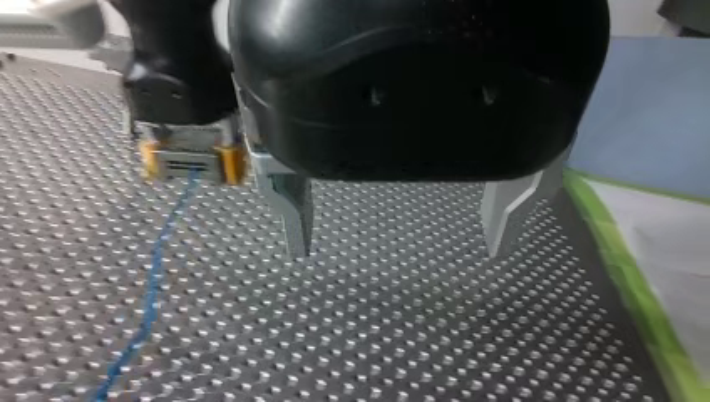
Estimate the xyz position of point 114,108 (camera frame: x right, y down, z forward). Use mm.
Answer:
(-300, -128, 628)

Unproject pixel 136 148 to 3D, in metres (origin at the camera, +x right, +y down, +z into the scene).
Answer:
(-0.245, -0.070, 0.562)

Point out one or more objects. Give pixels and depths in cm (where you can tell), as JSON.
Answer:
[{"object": "connector", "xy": [191, 159], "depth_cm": 34.1}, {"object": "cable", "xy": [154, 285]}]

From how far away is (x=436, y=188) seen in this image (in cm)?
63.7

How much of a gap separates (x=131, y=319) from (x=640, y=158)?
82.6 cm

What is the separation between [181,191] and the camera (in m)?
0.514

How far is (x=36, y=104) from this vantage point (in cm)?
59.3

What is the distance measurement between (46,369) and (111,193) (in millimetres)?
204

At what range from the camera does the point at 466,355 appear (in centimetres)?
41.4

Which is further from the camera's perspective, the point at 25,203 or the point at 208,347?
the point at 25,203

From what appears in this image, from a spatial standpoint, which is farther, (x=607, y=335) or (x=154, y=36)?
(x=607, y=335)

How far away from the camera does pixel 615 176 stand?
793 mm

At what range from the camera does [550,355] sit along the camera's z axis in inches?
17.18

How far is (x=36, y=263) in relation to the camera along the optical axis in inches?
15.63

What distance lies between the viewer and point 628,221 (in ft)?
2.217

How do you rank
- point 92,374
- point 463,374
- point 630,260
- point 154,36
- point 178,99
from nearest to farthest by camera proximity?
point 154,36, point 178,99, point 92,374, point 463,374, point 630,260

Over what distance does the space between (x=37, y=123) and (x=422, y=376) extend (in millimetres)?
492

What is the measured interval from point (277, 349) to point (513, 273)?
10.42 inches
